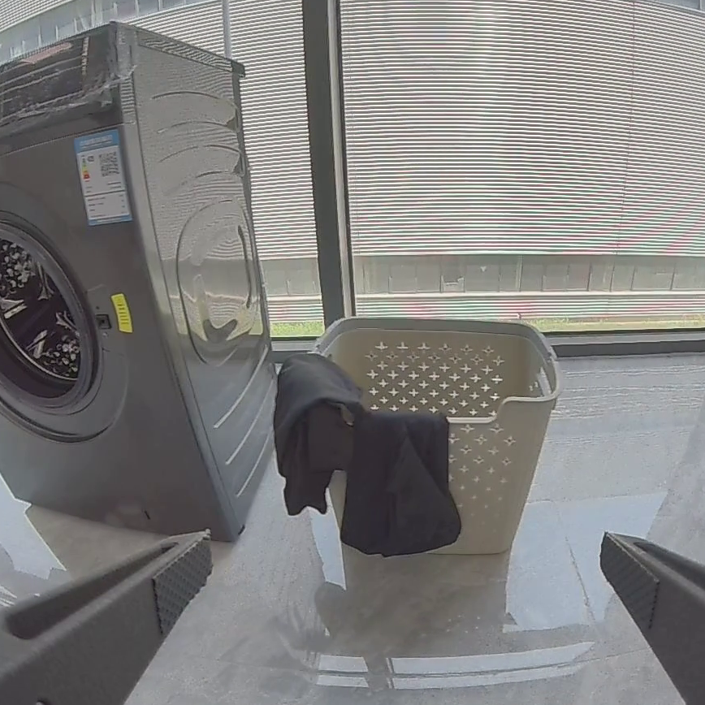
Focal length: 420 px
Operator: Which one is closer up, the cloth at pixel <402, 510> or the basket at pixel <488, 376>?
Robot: the cloth
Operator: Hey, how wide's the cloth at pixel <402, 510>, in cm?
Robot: about 13.9 centimetres
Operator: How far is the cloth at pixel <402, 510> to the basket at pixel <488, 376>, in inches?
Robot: about 13.3 inches
